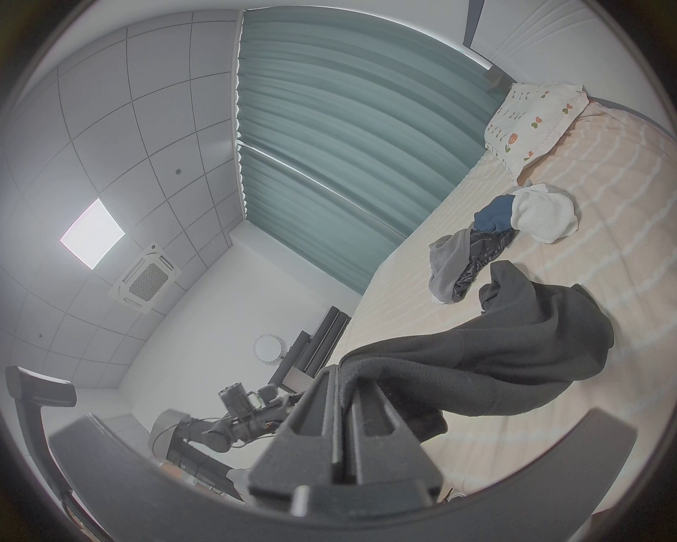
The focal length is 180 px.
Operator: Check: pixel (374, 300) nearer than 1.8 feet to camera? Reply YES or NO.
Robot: NO.
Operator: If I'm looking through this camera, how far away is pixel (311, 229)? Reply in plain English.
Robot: Close to 8.9 feet.
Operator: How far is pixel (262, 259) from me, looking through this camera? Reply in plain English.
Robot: Looks like 10.7 feet.
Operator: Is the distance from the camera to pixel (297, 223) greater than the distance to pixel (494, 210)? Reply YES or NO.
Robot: YES.
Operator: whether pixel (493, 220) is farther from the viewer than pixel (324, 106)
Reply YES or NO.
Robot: NO.
